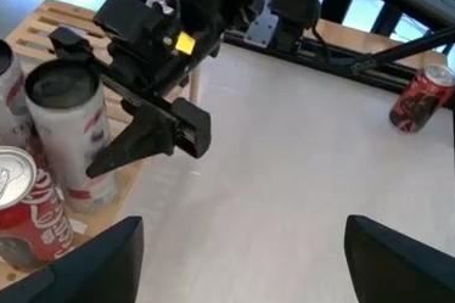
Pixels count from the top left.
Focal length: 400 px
Suppose a depth sensor read the silver can @ (63, 90) as exactly as far away as the red canned beverage @ (428, 91), and the reading for the red canned beverage @ (428, 91) was accurate. Was the reading for the silver can @ (63, 90) too low or too high?
too high
To drag the silver can @ (63, 90) away from the red canned beverage @ (428, 91), should I pull it leftward in the picture?
yes
To make space for a caption beside the silver can @ (63, 90), away from the red canned beverage @ (428, 91), should the image be padded on the right or left edge?
left
